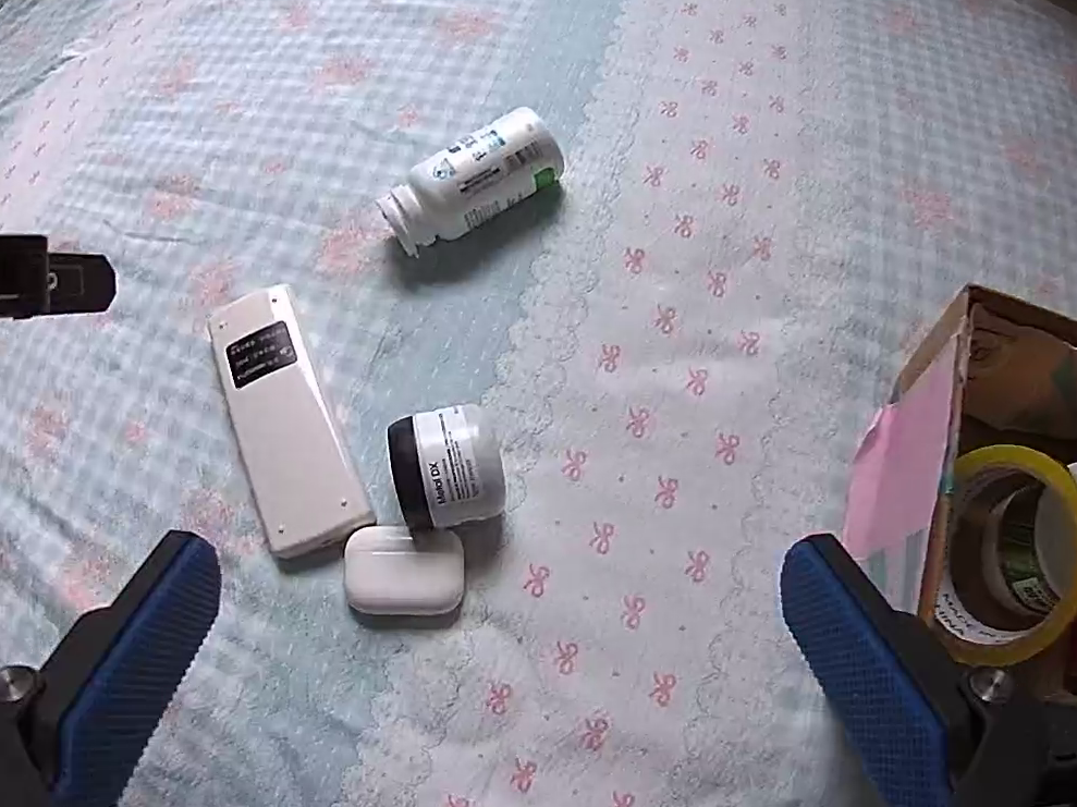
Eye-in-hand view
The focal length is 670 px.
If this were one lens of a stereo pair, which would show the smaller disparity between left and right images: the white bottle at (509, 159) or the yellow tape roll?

the white bottle

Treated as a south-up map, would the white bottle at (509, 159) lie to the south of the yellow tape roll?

yes

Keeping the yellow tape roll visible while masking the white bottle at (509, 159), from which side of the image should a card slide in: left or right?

left

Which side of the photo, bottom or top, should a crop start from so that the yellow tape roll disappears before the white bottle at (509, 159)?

bottom

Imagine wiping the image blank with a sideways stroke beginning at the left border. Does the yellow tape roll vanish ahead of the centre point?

no

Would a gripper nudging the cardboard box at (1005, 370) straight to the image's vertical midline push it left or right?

left

